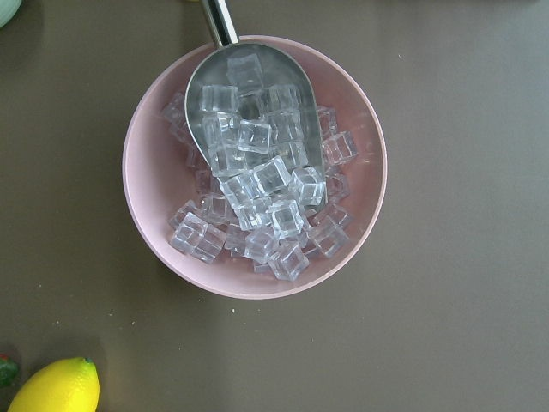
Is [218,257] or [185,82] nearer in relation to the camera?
[185,82]

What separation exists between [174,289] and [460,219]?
295 millimetres

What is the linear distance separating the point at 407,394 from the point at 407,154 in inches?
9.48

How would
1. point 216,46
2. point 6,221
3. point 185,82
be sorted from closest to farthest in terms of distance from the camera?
point 216,46
point 185,82
point 6,221

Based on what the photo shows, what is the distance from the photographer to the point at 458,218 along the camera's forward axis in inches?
15.83

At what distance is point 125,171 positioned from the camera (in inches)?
11.59

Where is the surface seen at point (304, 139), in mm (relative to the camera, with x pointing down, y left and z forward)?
(-51, -22, 309)

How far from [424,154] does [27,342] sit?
435mm

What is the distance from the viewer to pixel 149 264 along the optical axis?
15.43 inches

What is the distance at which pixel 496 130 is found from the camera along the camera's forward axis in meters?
0.405

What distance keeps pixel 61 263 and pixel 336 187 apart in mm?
277

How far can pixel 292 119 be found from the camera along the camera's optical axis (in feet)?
1.009

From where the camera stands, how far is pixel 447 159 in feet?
1.321

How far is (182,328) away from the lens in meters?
0.392

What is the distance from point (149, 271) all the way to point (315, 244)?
0.176 m

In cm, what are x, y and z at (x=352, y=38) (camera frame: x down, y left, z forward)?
(-16.9, -7.8, 40.1)

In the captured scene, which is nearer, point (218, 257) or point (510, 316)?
point (218, 257)

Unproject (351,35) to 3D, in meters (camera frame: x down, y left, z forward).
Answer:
(-0.171, -0.077, 0.401)

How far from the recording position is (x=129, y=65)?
394 mm

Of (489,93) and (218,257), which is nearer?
(218,257)

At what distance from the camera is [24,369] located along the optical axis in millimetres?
386

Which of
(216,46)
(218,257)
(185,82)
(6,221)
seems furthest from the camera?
(6,221)

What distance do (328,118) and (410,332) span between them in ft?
0.752
